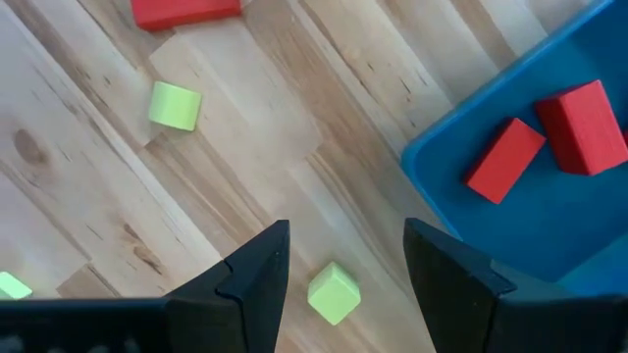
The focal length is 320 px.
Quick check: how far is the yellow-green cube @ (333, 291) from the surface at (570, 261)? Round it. About 20 centimeters.
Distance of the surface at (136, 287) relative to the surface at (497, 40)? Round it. About 36 centimeters.
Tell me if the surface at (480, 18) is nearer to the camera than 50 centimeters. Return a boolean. True
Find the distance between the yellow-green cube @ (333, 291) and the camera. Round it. About 24 centimeters.
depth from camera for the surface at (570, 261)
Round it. About 26 centimeters.
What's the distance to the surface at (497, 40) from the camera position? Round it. About 24 centimeters.
